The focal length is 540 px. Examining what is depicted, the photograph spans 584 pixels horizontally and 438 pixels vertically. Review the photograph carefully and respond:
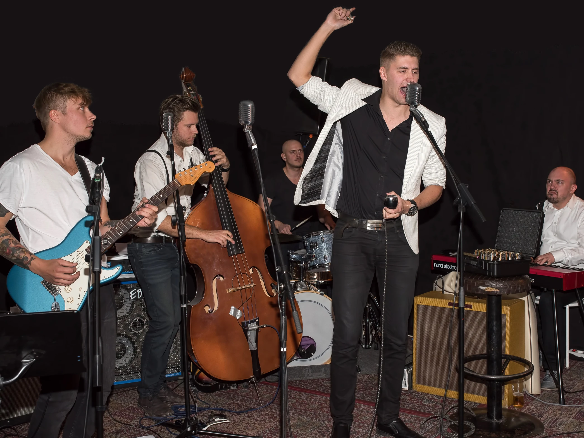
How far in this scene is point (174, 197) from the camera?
3.05 metres

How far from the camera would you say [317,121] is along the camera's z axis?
5.26 m

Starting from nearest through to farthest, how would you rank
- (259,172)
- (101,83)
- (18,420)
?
1. (259,172)
2. (18,420)
3. (101,83)

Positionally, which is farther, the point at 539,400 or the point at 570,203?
the point at 570,203

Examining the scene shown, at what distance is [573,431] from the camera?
3303mm

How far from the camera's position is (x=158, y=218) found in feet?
11.8

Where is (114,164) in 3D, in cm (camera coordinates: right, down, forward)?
(-148, -45, 448)

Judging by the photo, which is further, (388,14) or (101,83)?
(388,14)

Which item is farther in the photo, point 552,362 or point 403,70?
point 552,362

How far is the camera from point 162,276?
3621mm

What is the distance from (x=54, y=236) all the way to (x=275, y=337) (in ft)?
5.45

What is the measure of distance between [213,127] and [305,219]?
125 centimetres

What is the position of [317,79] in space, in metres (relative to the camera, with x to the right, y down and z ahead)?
(0.14, -0.80, 3.09)

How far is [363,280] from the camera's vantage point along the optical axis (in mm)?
2993

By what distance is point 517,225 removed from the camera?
16.1 feet

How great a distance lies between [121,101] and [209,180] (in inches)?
52.5

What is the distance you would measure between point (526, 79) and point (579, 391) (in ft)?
9.25

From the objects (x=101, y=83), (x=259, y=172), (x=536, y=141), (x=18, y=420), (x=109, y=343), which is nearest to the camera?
(x=259, y=172)

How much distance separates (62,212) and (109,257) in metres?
1.44

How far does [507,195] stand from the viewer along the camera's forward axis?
527 cm

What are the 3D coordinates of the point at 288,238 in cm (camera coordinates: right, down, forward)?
(-3, 17, 447)

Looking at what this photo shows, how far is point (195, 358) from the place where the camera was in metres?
3.40

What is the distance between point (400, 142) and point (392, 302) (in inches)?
35.2
